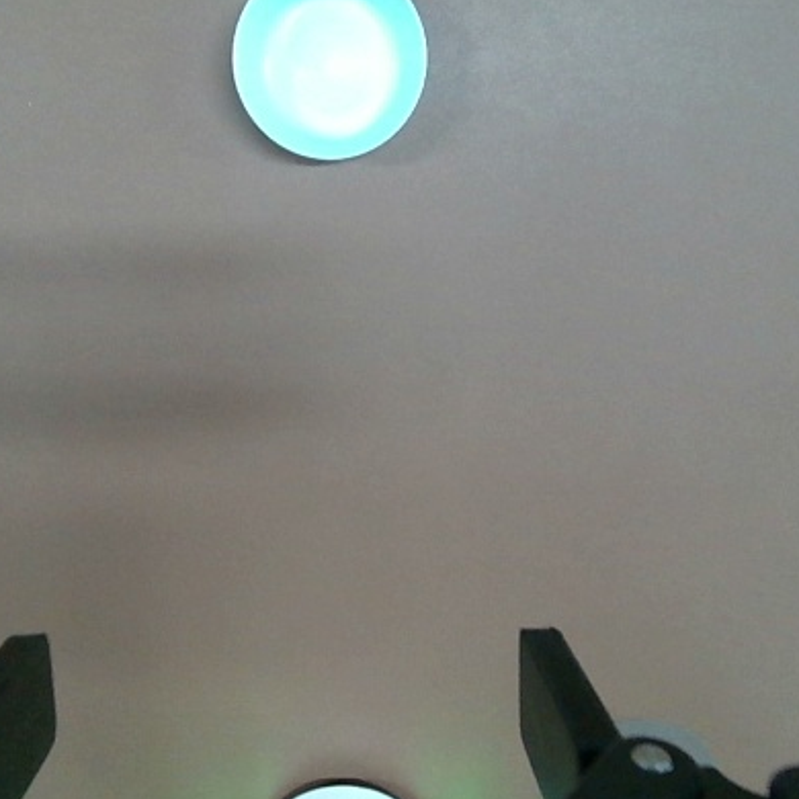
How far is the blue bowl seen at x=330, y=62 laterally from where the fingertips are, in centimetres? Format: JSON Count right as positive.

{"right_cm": 0.9}

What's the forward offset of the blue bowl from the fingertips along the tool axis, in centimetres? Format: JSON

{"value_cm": 38.9}

